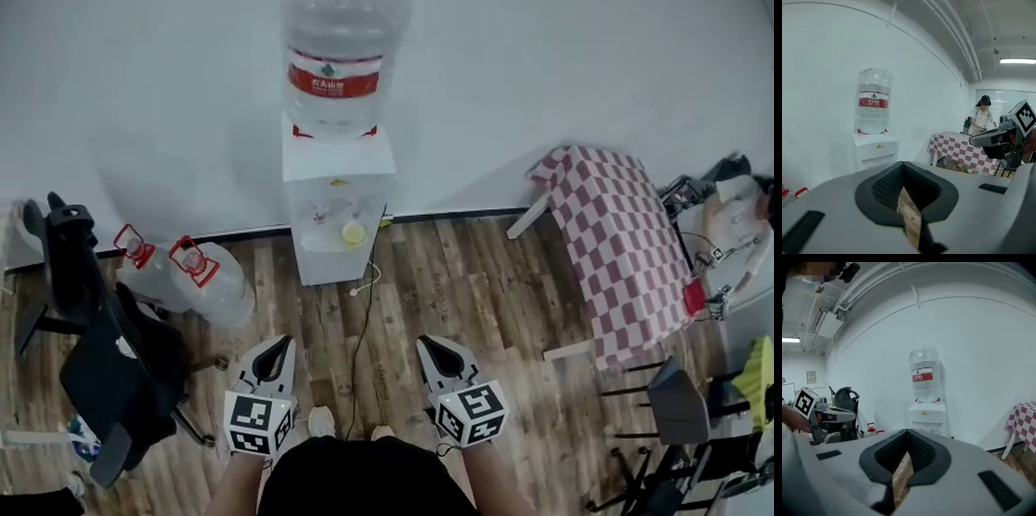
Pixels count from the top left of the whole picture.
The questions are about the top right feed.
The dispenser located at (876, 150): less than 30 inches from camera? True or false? true
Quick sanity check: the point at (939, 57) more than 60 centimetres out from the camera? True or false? true
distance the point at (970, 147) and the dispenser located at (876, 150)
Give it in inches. Around 41.9 inches.
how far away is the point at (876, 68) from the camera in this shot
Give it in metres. Roughly 0.433 metres from the viewpoint.
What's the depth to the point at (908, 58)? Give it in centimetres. I'd estimate 82.0 centimetres.
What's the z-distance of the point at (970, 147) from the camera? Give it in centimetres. 93.2 centimetres.
